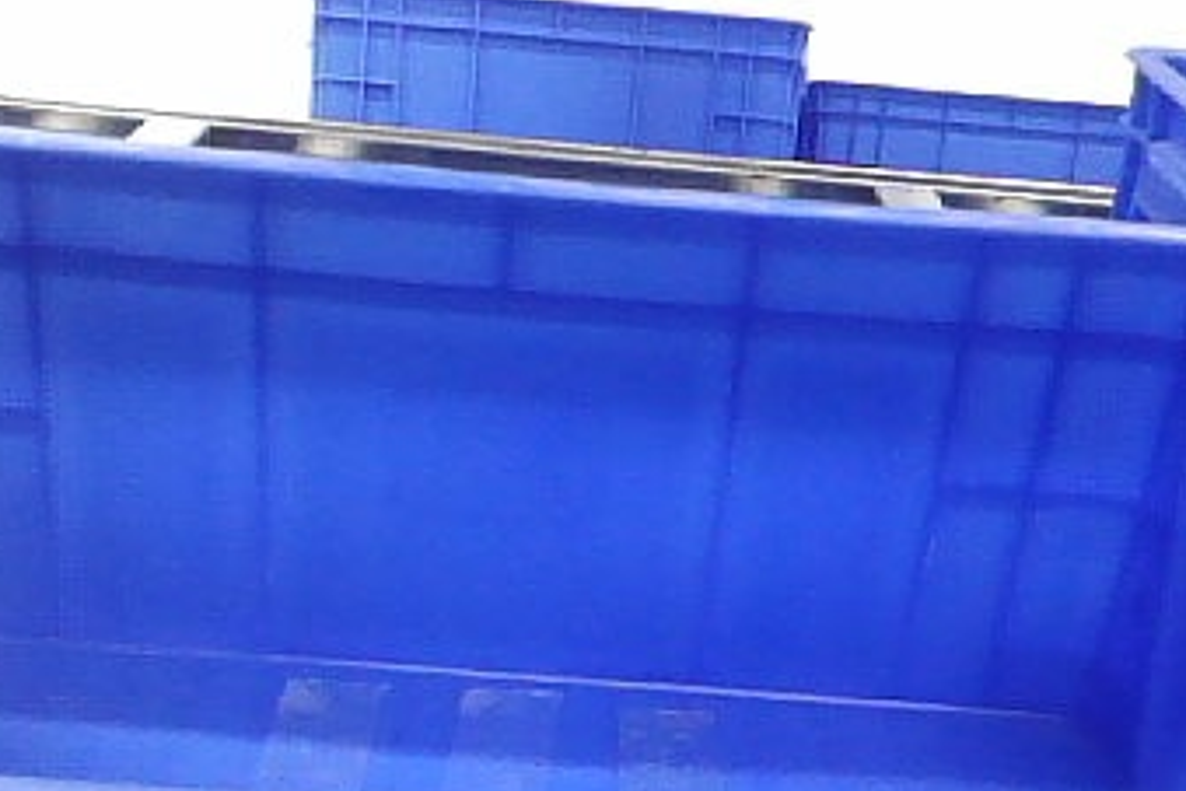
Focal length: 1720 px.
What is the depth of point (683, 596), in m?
0.54
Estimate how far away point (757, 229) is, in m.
0.48
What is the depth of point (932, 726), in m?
0.55
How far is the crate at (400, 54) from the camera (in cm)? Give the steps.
True span: about 43.1 cm
Opposite edges: (317, 48), (798, 92)
Span in pixels = sqrt((798 - 317)^2 + (92 - 48)^2) = 483 px
Depth = focal length * true span / span in pixels = 1720 * 43.1 / 483 = 153.5 cm
